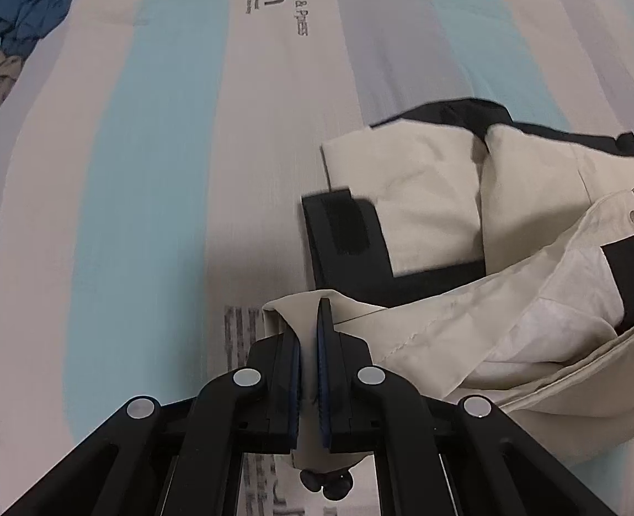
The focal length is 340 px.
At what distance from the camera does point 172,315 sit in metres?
0.262

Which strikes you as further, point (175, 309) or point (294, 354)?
point (175, 309)

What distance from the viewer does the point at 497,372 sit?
20.5 cm

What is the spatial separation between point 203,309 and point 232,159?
14.1 centimetres

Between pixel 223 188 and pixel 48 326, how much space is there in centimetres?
22.9

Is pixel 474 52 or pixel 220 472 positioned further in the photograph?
pixel 474 52

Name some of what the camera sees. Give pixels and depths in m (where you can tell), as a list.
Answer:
- striped mattress [133, 201]: 0.286 m
- black drawcord toggle [326, 480]

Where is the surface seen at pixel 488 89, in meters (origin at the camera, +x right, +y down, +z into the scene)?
(0.205, -0.193, 0.326)

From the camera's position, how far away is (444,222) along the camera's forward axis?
27.1 cm

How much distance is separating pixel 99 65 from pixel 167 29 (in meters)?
0.110

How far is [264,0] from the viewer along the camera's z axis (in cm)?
35.6

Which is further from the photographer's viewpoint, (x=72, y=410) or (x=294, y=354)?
(x=72, y=410)

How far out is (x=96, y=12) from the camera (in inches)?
13.89

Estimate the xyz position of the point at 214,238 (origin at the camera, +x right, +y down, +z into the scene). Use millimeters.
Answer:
(-87, -16, 279)

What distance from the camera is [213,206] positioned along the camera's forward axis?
0.943 feet

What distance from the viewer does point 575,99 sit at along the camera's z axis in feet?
1.081

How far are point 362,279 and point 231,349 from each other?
0.388ft

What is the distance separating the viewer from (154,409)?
66 mm
